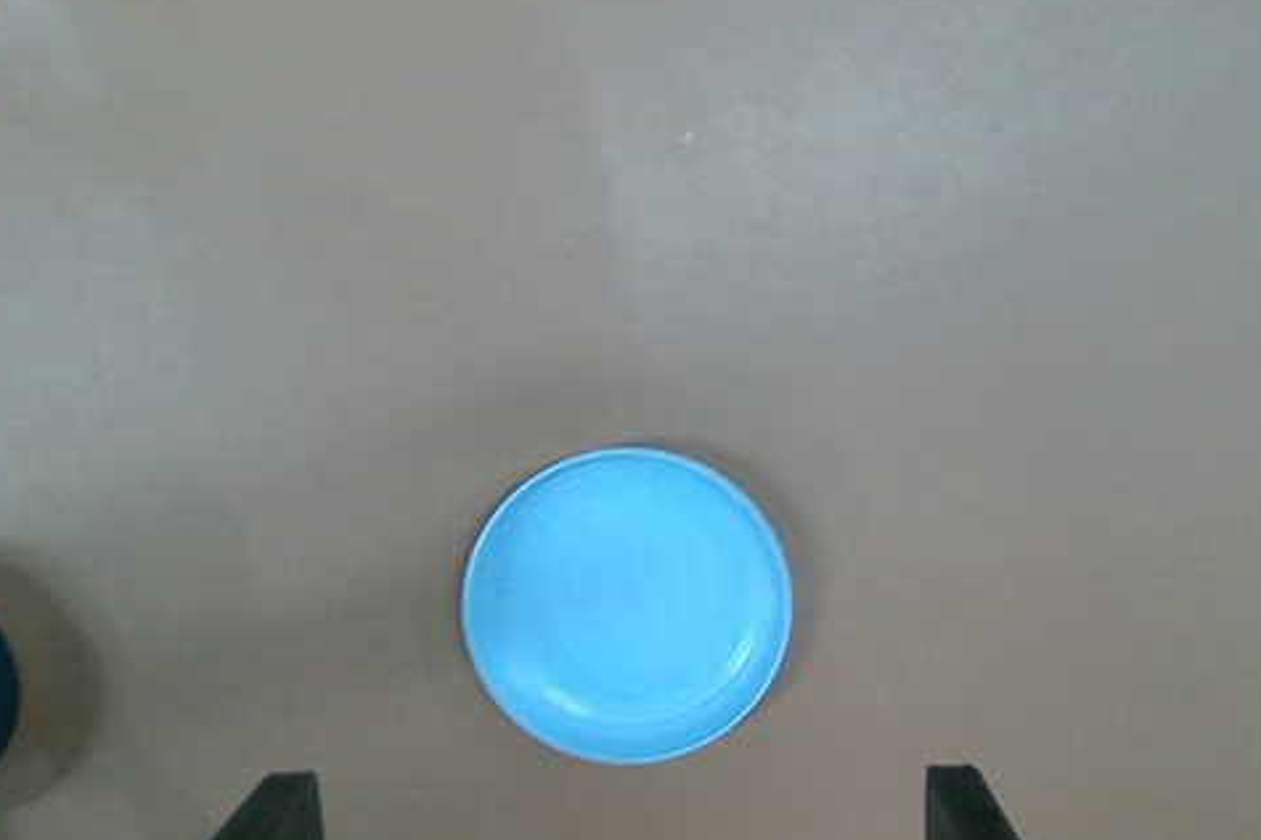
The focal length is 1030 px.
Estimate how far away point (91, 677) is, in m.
0.65
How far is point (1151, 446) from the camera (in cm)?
63.1
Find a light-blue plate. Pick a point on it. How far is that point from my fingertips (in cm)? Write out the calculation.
Where the fingertips would meet: pixel (625, 785), depth: about 16.4 cm
Light-blue plate: pixel (623, 586), depth: about 63.6 cm
Forward = object depth - fingertip depth = 63.6 - 16.4 = 47.2 cm
Right of the fingertips: about -3.2 cm
Down from the fingertips: about 4.8 cm
Total distance = sqrt(forward^2 + right^2 + down^2) = sqrt(47.2^2 + (-3.2)^2 + 4.8^2) = 47.6 cm
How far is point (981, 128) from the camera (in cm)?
60.1
